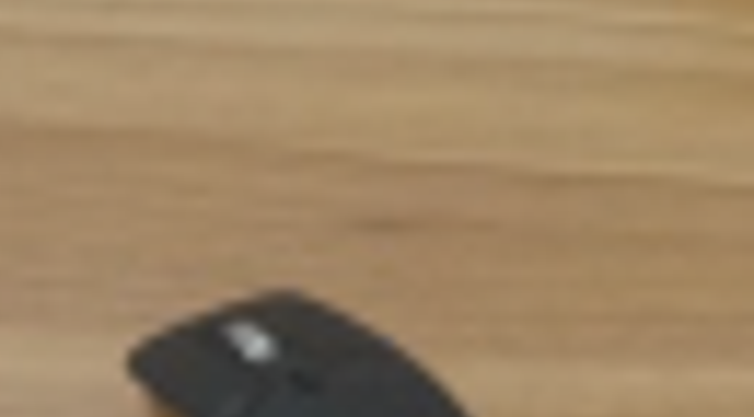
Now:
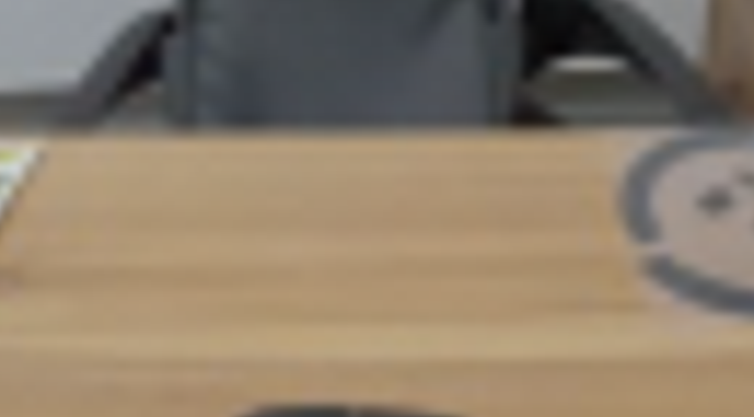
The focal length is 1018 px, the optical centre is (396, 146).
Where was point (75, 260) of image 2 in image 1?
out of view
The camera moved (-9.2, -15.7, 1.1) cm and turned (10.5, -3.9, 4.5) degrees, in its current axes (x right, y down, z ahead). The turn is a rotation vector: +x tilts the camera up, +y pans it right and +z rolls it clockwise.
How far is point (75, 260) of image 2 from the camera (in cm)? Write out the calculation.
Same point in image 1: out of view, so can't triangulate
Depth ≈ 56.0 cm
